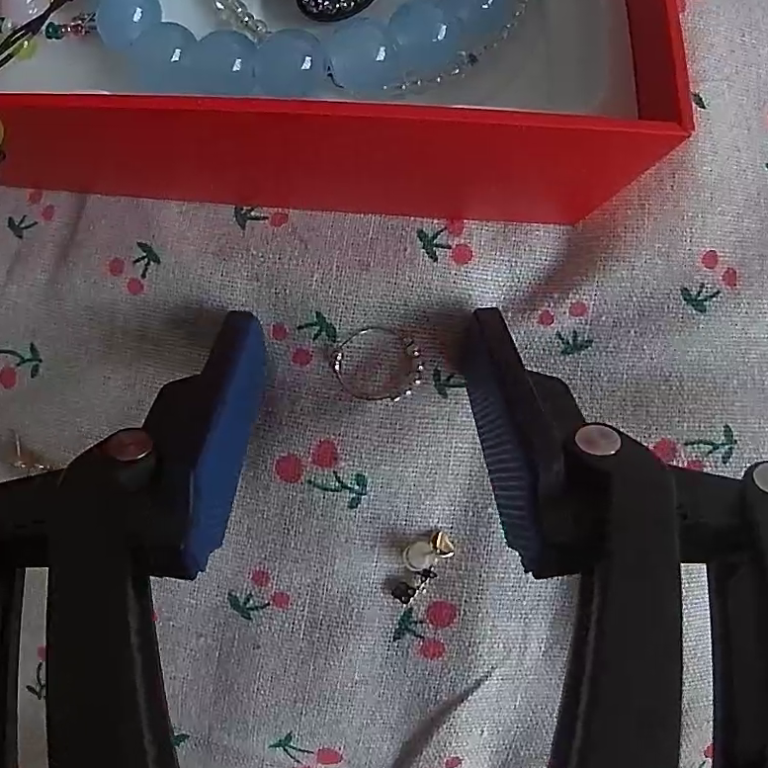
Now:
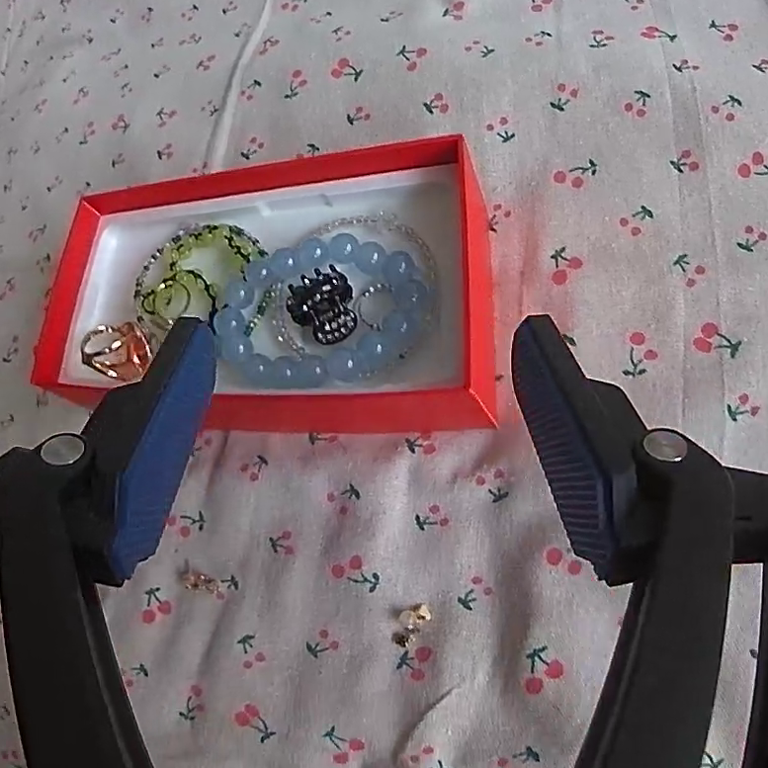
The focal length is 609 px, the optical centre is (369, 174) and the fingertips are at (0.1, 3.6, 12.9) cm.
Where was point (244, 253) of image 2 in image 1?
out of view
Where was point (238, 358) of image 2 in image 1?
[130, 33]
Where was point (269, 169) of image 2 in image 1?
out of view
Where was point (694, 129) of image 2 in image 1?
out of view
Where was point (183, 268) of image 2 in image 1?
out of view
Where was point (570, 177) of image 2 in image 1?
out of view
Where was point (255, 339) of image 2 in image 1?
[167, 0]
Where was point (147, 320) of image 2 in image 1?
out of view
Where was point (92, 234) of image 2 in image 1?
out of view
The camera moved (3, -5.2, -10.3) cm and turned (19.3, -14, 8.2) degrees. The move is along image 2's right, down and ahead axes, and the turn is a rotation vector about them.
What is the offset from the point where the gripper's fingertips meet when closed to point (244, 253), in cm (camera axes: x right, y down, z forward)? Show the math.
Same point in image 1: out of view, so can't triangulate
Estimated depth ≈ 23.5 cm
Right of the camera = (x − centre x) × depth / focal length = (244 − 369) × 23.5 / 609 = -4.8 cm
Down from the camera = (y − centre y) × depth / focal length = (253 − 174) × 23.5 / 609 = 3.0 cm
Offset = (right, down, depth) − fingertips = (-4.8, 3.0, 23.5) − (0.1, 3.6, 12.9) = (-4.9, -0.6, 10.6) cm
Between the fingers? no
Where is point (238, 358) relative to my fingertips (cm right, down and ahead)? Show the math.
Same point in image 1: (130, 33)
Lens distortion: too large to triangulate
Estimated depth ≈ 20.8 cm
Right of the camera ≈ -4.7 cm
Down from the camera ≈ 6.6 cm
Offset = (right, down, depth) − fingertips = (-4.7, 6.6, 20.8) − (0.1, 3.6, 12.9) = (-4.8, 3.0, 7.9) cm
Between the fingers? no
